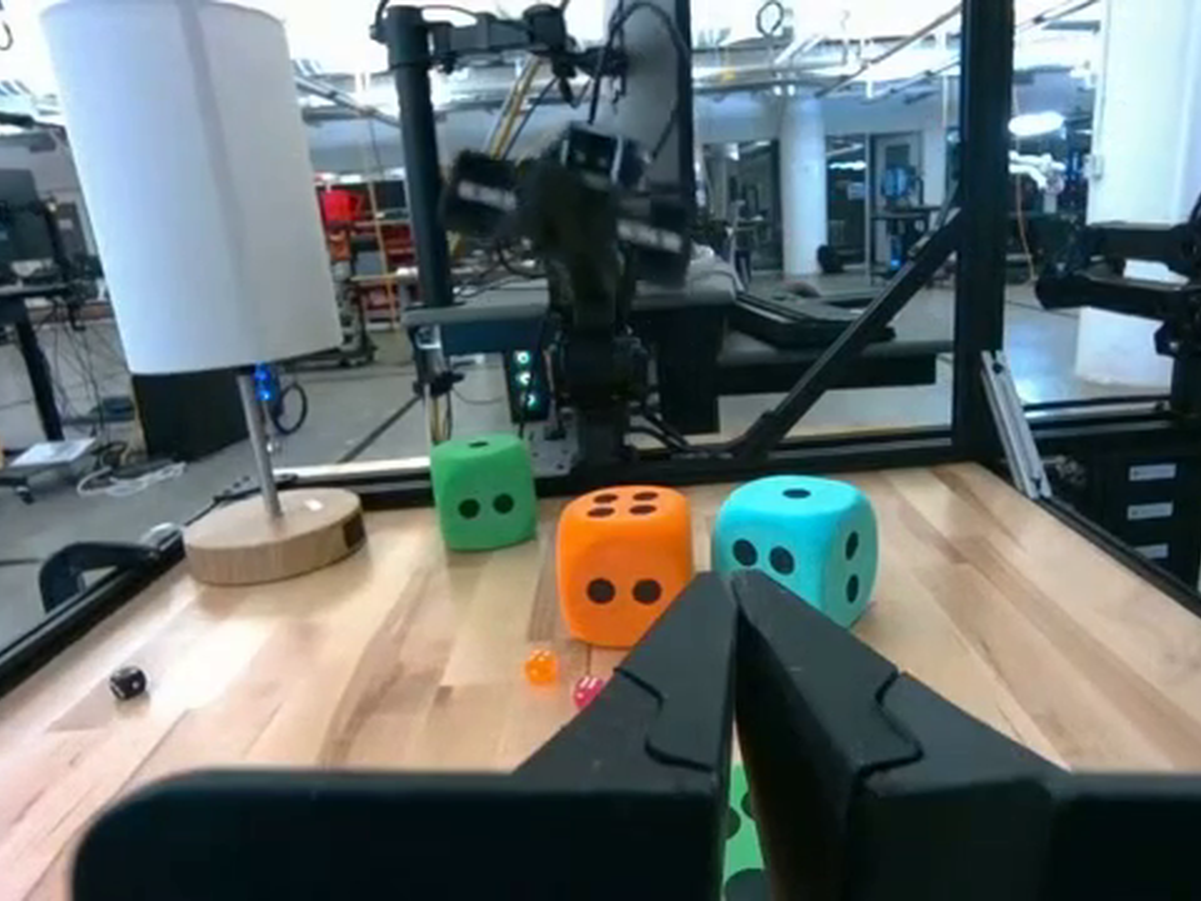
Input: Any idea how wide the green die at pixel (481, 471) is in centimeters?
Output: 7.7
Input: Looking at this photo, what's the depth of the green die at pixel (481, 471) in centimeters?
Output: 64.9
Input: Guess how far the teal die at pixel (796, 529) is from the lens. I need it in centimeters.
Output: 46.8
